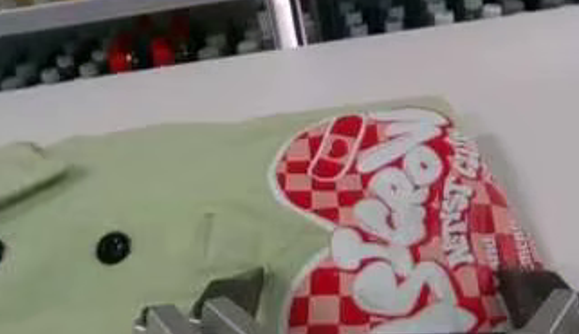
> Quick one: depth of the surface at (91, 289)? I need it in cm. Number only.
23.8
> Quick one: depth of the surface at (569, 134)? I need it in cm. Number only.
29.9
> Quick one: depth of the surface at (536, 83)? I need it in cm. Number only.
34.8
> Quick one: depth of the surface at (502, 168)? I need it in cm. Number only.
28.6
